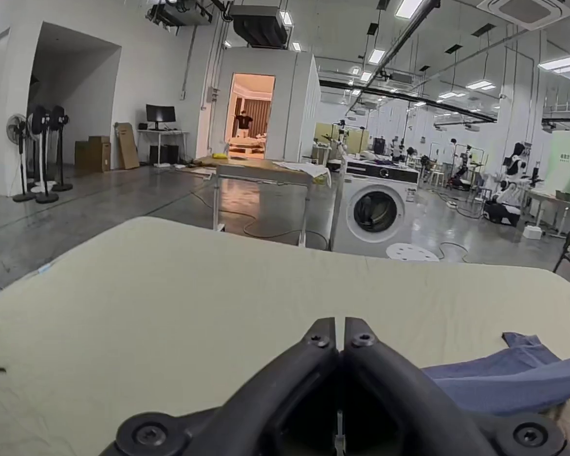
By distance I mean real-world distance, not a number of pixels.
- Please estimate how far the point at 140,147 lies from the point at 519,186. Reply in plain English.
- 24.7 ft
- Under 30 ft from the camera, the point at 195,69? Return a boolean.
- True
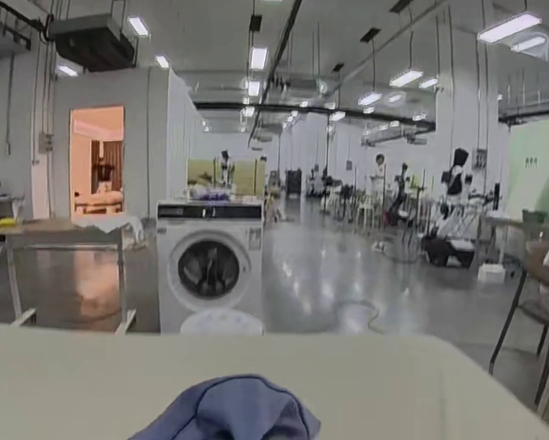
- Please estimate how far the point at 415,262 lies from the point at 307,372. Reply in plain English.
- 14.3 ft
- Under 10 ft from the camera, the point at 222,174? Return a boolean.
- False
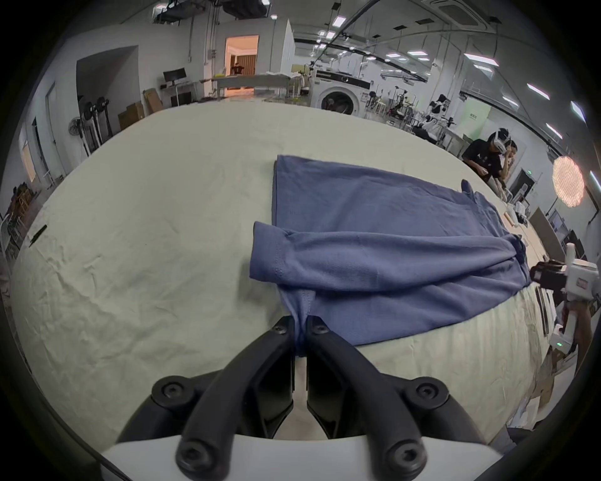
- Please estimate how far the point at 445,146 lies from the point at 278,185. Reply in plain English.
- 22.9 ft
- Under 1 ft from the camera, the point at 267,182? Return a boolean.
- True
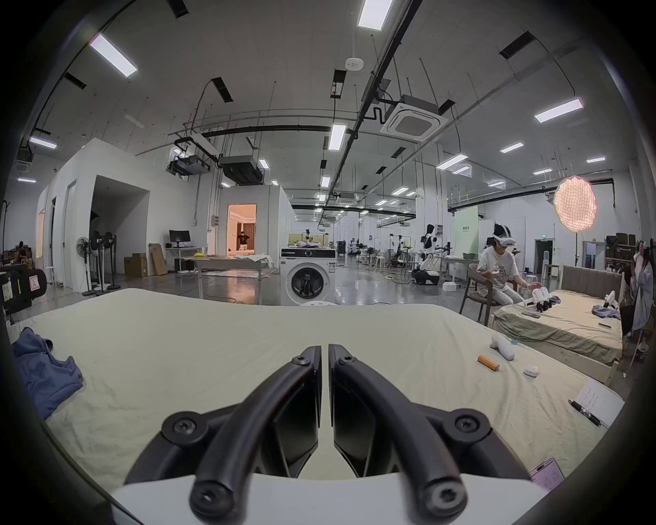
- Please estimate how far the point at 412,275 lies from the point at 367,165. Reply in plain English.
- 20.9 ft
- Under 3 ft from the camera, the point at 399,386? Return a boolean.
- True
